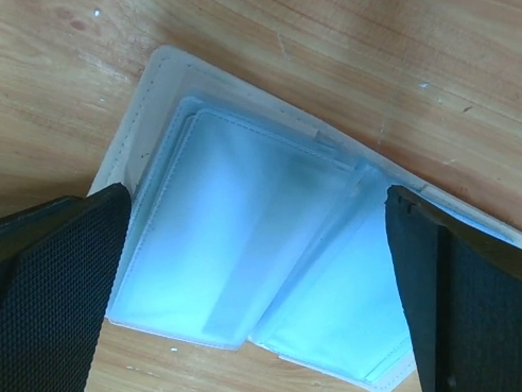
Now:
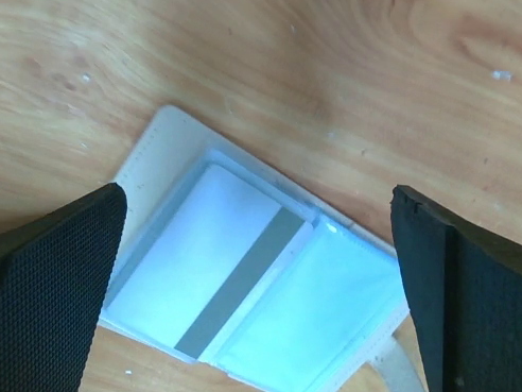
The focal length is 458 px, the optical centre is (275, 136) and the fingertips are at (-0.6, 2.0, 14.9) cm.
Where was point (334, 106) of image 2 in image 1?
[430, 46]
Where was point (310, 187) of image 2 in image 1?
[387, 152]
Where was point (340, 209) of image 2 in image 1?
[427, 179]
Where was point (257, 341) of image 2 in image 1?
[302, 325]
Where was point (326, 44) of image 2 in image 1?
out of view
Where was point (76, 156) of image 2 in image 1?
[95, 113]
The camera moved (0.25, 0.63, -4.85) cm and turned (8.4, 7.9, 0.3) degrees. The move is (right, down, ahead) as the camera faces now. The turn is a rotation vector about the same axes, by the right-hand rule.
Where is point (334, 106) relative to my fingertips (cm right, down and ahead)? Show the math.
Same point in image 1: (430, 46)
Lens distortion: small
Without the rotation = (430, 46) rotated by (-8.4, -7.9, -0.3) degrees = (360, 116)
Disparity in x = 360 - 334 = 26 px
Pixels from centre = 360 - 275 = 85 px
Depth = (focal length · move right - pixels from centre · move ahead) / disparity = (458 · 0.25 - 85 · (-4.85)) / 26 = (114.5 - (-412.25)) / 26 = 526.75 / 26 = 20.3 cm
Right of the camera = (x - centre x) · depth / focal length = (334 - 275) · 20.3 / 458 = 2.6 cm
Down from the camera = (y - centre y) · depth / focal length = (106 - 136) · 20.3 / 458 = -1.3 cm
Offset = (right, down, depth) - fingertips = (2.6, -1.3, 20.3) - (-0.6, 2.0, 14.9) = (3.2, -3.3, 5.4) cm
Between the fingers? no
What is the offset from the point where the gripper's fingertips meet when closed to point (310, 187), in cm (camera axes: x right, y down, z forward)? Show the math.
Same point in image 1: (387, 152)
Lens distortion: small
Without the rotation = (387, 152) rotated by (-8.4, -7.9, -0.3) degrees = (323, 219)
Disparity in y = 219 - 187 = 32 px
Pixels from centre = 219 - 136 = 83 px
Depth = (focal length · move down - pixels from centre · move ahead) / disparity = (458 · 0.63 - 83 · (-4.85)) / 32 = (288.54 - (-402.55)) / 32 = 691.09 / 32 = 21.6 cm
Right of the camera = (x - centre x) · depth / focal length = (310 - 275) · 21.6 / 458 = 1.7 cm
Down from the camera = (y - centre y) · depth / focal length = (187 - 136) · 21.6 / 458 = 2.4 cm
Offset = (right, down, depth) - fingertips = (1.7, 2.4, 21.6) - (-0.6, 2.0, 14.9) = (2.3, 0.4, 6.7) cm
Between the fingers? no
